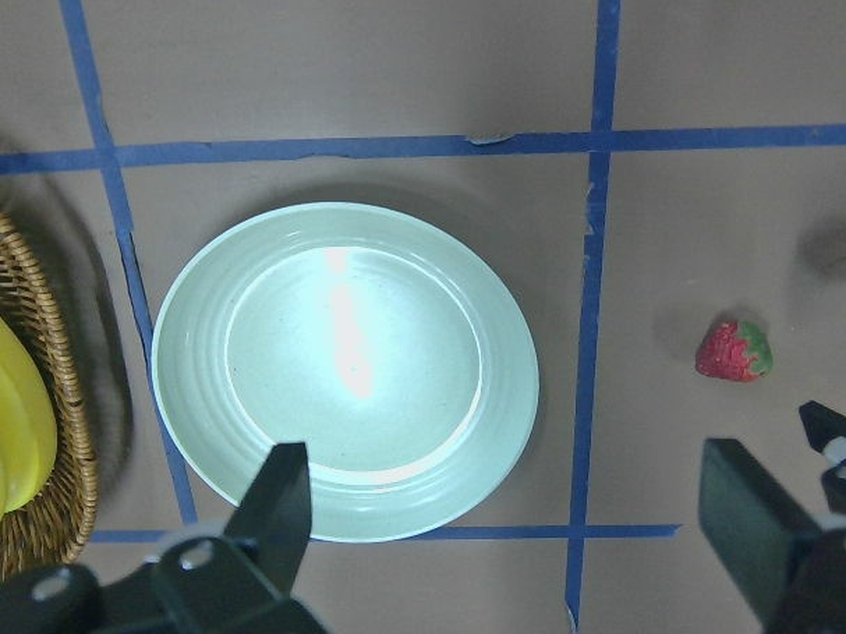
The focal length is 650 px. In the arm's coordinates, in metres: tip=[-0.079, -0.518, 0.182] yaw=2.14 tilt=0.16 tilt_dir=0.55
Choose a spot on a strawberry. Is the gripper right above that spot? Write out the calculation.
Strawberry: at (732, 354)
Spot straight below the gripper: (487, 245)
Gap right in the image ≈ 0.120 m
Gap up in the image ≈ -0.052 m
Image right, in the arm's axes = (cos(yaw), sin(yaw)) = (cos(2.14), sin(2.14)) = (-0.539, 0.842)
Image up, in the arm's axes = (-sin(yaw), cos(yaw)) = (-0.842, -0.539)
Move = gap right × image right + gap up × image up = 0.120 × (-0.539, 0.842) + (-0.052) × (-0.842, -0.539) = (-0.021, 0.129) m
New position = tip + move = (-0.079, -0.518) + (-0.021, 0.129) = (-0.100, -0.389) m
Distance to move = √((-0.021)² + 0.129²) = 0.131 m
Lined up (within 0.02 m)? 0.131 ≥ 0.02, so no
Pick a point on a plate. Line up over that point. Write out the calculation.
Plate: at (342, 328)
Spot straight below the gripper: (487, 245)
Gap right in the image ≈ -0.076 m
Gap up in the image ≈ -0.043 m
Image right, in the arm's axes = (cos(yaw), sin(yaw)) = (cos(2.14), sin(2.14)) = (-0.539, 0.842)
Image up, in the arm's axes = (-sin(yaw), cos(yaw)) = (-0.842, -0.539)
Move = gap right × image right + gap up × image up = -0.076 × (-0.539, 0.842) + (-0.043) × (-0.842, -0.539) = (0.077, -0.041) m
New position = tip + move = (-0.079, -0.518) + (0.077, -0.041) = (-0.002, -0.559) m
Distance to move = √(0.077² + (-0.041)²) = 0.087 m
Lined up before the move (within 0.02 m)? 0.087 ≥ 0.02, so no
